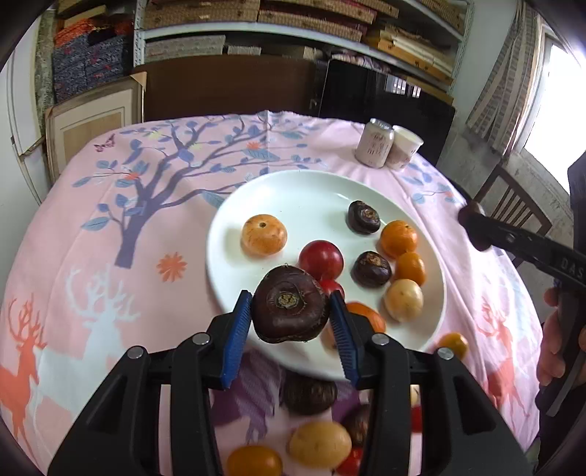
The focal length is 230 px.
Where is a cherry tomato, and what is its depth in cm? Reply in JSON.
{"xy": [320, 258], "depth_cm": 19.3}
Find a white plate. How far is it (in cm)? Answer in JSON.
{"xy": [310, 202], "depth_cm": 29.3}
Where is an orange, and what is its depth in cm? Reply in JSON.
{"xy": [397, 237], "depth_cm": 23.5}
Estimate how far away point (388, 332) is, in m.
0.190
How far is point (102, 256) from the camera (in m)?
0.191
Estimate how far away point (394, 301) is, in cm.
18.5
